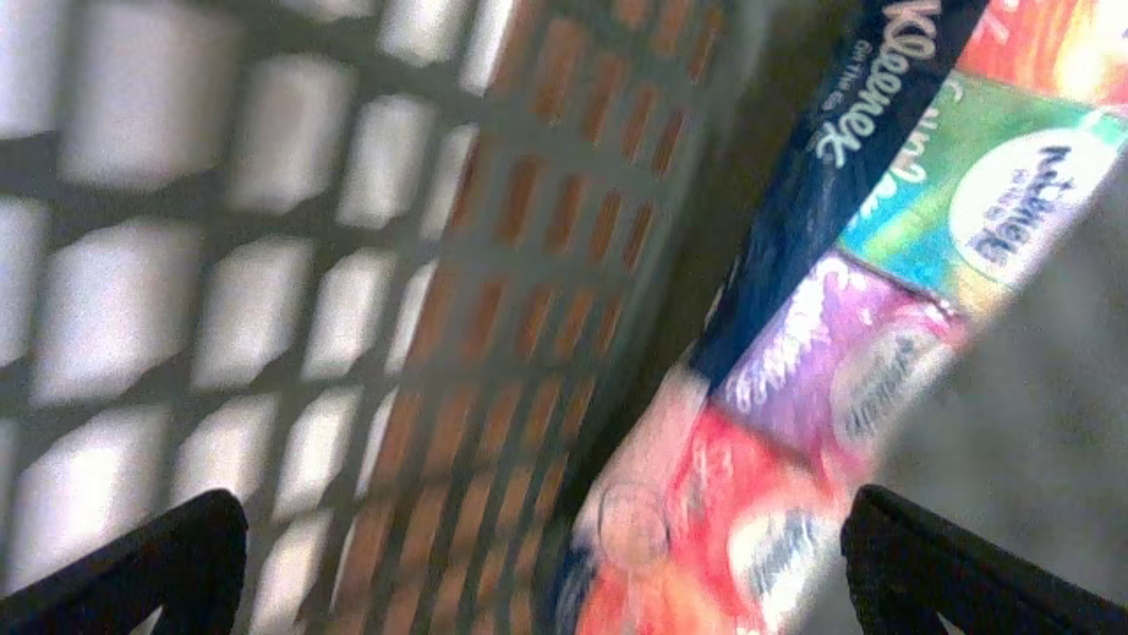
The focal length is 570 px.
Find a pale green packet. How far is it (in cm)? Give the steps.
Position in the image: (984, 187)
Opposite edges: (911, 136), (1056, 235)
Size in the image = sqrt((1056 - 911)^2 + (235 - 136)^2) = 176 px
Real size: about 3.9 cm
Depth = focal length * real size / size in the image = 570 * 3.9 / 176 = 12.6 cm
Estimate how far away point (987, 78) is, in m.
0.13
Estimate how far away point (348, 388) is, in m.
0.15
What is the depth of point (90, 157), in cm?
8.7
